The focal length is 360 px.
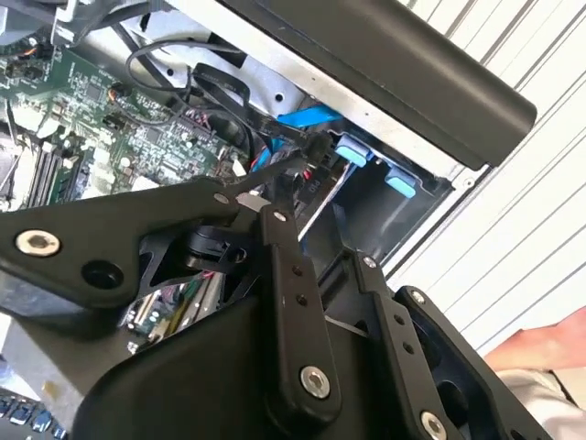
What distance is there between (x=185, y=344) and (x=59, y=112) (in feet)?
1.099

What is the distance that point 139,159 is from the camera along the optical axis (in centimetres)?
33.8

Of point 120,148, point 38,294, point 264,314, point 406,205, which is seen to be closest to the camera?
point 38,294

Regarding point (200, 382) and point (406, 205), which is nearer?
point (200, 382)

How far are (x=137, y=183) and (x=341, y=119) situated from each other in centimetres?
24.2

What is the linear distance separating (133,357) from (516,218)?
1.286 ft

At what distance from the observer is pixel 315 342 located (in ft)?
0.242

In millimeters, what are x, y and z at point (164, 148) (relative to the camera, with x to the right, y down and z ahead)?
(-117, -64, 332)

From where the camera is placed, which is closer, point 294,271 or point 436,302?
point 294,271

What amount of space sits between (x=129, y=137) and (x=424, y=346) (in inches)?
12.22

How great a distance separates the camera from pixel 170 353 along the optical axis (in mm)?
65

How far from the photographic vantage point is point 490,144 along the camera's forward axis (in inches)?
6.46

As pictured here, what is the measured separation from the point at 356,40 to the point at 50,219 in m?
0.129

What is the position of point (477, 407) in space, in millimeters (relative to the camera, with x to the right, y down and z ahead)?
(45, 46, 87)

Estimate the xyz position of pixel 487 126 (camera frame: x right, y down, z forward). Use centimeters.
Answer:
(8.8, -4.1, 16.2)

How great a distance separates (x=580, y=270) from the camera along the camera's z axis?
0.388m

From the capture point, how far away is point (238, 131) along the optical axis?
32.5cm

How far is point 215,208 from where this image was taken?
104 mm

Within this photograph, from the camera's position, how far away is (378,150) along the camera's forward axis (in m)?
0.184

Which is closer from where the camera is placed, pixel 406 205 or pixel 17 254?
pixel 17 254

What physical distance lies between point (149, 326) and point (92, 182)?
0.184m

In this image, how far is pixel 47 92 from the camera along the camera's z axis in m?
0.313

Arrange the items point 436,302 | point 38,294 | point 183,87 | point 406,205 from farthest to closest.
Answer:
point 436,302 → point 183,87 → point 406,205 → point 38,294
